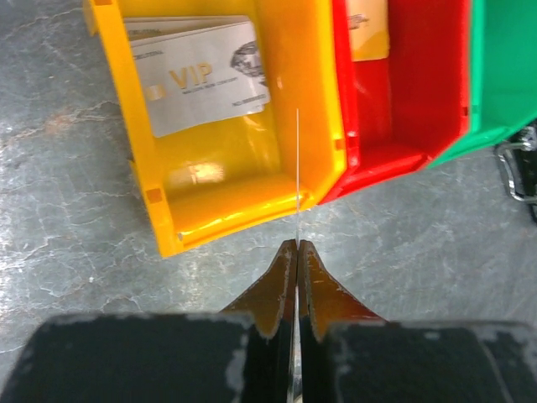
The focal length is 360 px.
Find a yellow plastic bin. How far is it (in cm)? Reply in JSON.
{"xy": [216, 170], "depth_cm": 26.7}
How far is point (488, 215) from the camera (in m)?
0.474
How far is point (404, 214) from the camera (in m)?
0.390
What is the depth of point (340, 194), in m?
0.290
